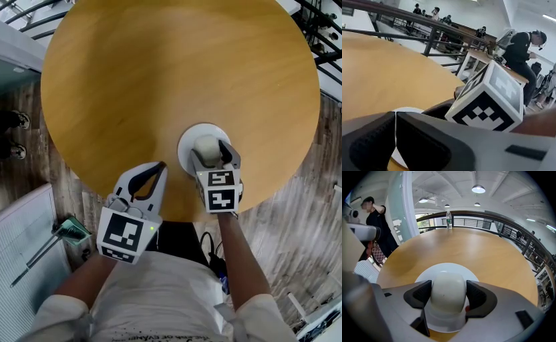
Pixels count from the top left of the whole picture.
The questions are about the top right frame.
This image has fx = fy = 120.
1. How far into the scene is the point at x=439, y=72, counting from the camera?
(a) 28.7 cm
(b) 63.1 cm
(b) 63.1 cm
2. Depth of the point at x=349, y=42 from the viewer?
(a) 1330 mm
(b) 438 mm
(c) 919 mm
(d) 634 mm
(b) 438 mm
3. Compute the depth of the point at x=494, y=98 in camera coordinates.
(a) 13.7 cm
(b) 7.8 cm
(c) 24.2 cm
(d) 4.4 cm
(a) 13.7 cm
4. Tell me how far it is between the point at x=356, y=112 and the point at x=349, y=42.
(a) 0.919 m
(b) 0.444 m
(b) 0.444 m
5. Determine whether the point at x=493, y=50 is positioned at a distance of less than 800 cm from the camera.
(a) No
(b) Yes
(b) Yes
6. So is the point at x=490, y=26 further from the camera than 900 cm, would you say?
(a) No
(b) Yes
(a) No
